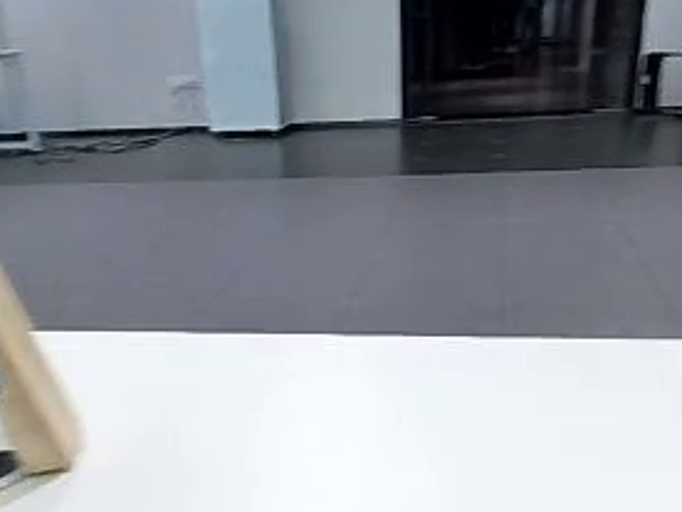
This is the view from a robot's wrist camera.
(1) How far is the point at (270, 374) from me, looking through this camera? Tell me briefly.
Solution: Roughly 36.4 cm.
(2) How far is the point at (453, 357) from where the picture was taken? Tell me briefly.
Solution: It's roughly 37.0 cm from the lens.
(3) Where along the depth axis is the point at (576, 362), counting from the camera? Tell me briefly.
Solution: About 35.7 cm.
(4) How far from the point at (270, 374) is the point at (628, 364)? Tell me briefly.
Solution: The distance is about 17.3 cm.
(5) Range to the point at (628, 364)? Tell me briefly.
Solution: Looks like 35.1 cm.
